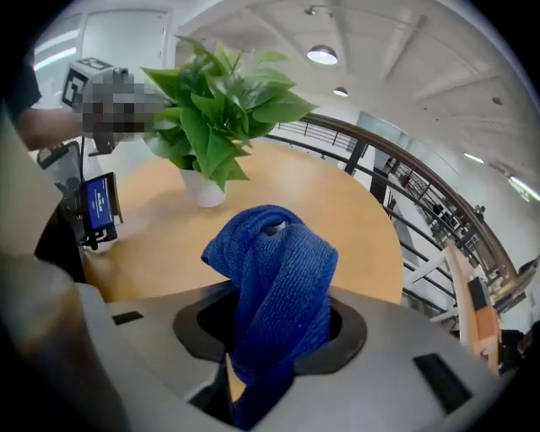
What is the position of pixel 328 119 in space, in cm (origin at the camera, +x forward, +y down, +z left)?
(65.7, -61.4, -36.1)

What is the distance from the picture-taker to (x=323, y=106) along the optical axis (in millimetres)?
4264

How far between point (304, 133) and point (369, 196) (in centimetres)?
637.0

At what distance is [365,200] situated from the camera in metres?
0.43

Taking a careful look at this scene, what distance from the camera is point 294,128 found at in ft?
18.02

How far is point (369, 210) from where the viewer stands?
38.9 cm

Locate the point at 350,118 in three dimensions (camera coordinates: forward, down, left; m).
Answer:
(4.122, -4.144, -3.347)

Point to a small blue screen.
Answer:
[97, 207]

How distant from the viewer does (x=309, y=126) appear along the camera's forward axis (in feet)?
16.69

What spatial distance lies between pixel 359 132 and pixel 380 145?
5.84 inches

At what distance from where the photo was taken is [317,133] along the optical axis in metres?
5.15

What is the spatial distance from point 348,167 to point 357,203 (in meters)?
0.49

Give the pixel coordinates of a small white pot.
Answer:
(202,190)

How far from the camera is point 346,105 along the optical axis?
12.730 feet

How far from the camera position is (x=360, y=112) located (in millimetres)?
3896

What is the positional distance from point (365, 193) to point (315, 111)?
6238 mm
